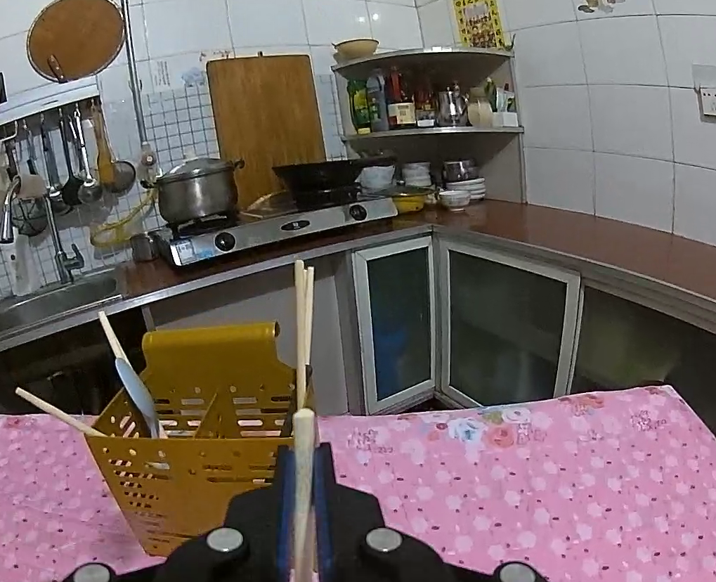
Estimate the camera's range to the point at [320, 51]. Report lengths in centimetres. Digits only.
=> 164.6
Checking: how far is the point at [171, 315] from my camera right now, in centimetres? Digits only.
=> 105.5
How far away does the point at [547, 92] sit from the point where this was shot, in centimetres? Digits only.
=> 143.7
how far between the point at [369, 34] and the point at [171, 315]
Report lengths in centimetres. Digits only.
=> 152.7
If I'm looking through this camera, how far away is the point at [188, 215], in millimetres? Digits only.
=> 1170
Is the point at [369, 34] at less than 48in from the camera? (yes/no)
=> No.
